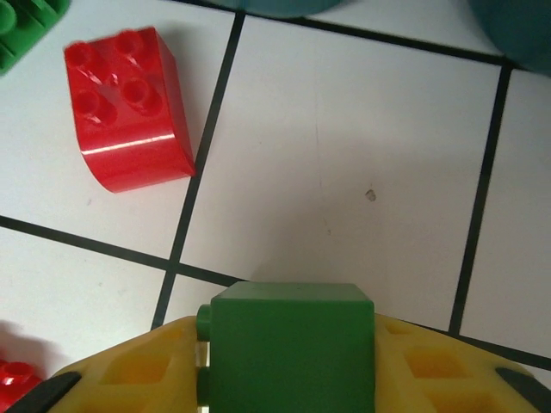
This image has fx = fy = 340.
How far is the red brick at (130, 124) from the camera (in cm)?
10.9
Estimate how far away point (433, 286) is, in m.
0.116
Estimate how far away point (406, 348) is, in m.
0.070
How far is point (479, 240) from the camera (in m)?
0.116
